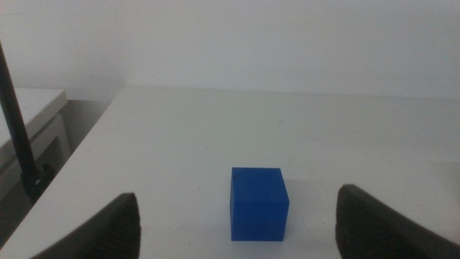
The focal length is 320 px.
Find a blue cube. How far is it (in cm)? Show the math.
Position in the image: (259, 203)
Endpoints: (259, 167), (259, 240)
Apparent size = 240 - 167 = 73 px
Physical size ≈ 6.9 cm
Depth = focal length × physical size / apparent size = 320 × 6.9 / 73 = 30.2 cm
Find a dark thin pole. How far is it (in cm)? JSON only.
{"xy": [19, 133], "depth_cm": 43.2}
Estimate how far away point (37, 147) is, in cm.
54.1
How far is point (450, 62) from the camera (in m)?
0.602
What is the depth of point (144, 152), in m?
0.443
